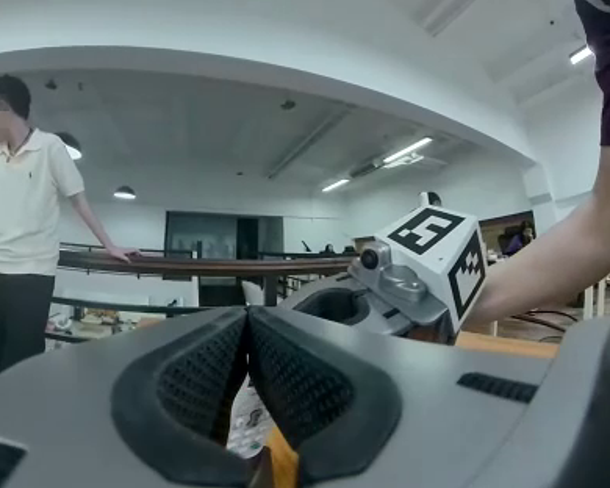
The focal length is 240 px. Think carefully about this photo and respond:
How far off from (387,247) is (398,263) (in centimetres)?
2.0

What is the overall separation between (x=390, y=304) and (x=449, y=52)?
4011mm

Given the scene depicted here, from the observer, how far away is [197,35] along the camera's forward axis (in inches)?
41.70

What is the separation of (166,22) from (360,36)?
174.9 centimetres

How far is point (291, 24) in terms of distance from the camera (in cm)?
141.3

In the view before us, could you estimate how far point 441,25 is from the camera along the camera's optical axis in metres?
2.074

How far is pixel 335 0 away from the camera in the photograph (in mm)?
1678

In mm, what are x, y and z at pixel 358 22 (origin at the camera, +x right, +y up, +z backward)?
(677, 2140, -1771)

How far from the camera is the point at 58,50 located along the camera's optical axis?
0.641 meters

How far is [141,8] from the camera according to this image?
873 millimetres

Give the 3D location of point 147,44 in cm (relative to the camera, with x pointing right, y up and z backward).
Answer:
(-92.2, 121.4, -90.6)

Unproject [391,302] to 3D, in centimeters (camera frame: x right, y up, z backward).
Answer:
(8.4, -5.7, -23.3)

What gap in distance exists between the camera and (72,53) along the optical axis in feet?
2.329

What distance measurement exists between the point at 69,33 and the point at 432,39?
392.5 cm

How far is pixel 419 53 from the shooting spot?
214.6 centimetres

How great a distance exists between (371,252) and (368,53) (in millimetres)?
2309

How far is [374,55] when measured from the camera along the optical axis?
177.6 cm
